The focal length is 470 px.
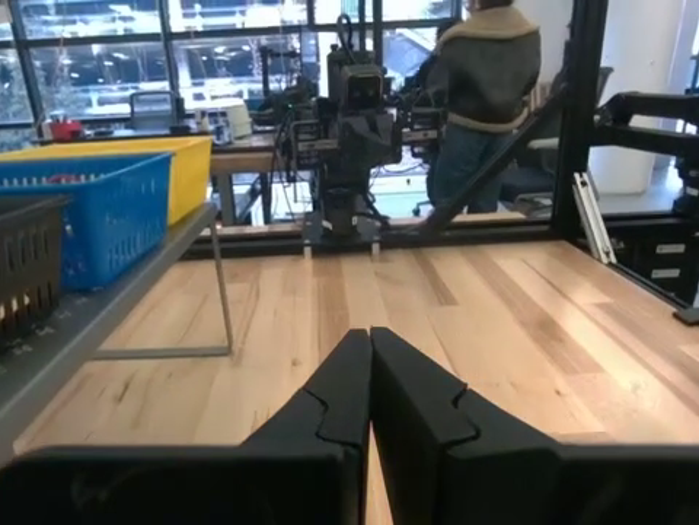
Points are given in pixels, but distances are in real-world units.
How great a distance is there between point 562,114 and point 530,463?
2.557ft

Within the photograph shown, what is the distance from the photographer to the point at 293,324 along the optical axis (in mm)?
533

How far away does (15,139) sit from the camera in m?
4.471

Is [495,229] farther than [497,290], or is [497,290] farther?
[495,229]

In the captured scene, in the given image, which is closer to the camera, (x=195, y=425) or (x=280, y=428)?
(x=280, y=428)

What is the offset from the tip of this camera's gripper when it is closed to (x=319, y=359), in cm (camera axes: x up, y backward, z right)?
(-7.5, -35.0, -3.5)

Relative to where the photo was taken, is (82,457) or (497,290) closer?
(82,457)

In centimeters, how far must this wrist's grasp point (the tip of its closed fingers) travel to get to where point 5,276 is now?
14.5

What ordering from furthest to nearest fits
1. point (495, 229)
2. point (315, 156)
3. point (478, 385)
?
point (495, 229) → point (315, 156) → point (478, 385)

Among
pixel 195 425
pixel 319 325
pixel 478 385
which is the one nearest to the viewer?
pixel 195 425

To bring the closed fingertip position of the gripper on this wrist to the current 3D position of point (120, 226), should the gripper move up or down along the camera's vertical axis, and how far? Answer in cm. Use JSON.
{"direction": "up", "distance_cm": 3.9}

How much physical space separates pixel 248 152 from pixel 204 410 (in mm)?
1890

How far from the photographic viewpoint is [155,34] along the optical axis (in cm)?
420.1

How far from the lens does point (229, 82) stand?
4326mm

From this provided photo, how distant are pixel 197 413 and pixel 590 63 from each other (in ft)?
2.270

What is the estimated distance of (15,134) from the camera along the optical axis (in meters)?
4.462

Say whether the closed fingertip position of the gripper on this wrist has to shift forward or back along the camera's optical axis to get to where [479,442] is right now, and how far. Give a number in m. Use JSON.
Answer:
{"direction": "back", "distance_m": 0.051}

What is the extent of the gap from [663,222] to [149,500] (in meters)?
0.911

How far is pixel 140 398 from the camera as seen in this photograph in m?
0.404

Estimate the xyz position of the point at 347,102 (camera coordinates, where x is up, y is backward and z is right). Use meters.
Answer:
(0.192, -0.571, -0.004)

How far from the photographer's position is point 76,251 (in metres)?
0.223

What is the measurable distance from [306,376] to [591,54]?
0.608 m

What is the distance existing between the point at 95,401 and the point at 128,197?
24.2cm

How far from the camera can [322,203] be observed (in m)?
0.754

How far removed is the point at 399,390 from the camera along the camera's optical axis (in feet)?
0.252

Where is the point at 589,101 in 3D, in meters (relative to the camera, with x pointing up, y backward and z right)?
(0.236, -0.703, 0.350)

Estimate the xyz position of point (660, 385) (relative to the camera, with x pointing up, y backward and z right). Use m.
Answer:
(-0.104, -0.405, 0.262)
